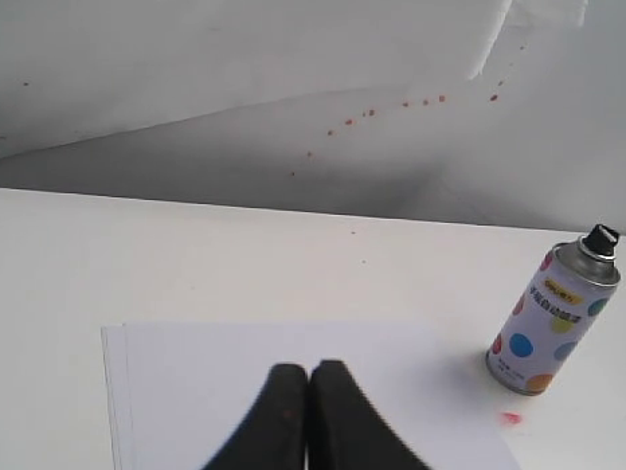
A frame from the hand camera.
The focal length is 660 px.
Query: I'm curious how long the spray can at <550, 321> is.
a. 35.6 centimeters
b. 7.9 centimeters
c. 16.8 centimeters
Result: c
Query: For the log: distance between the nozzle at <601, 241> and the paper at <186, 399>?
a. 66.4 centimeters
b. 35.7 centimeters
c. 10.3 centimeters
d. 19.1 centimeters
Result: b
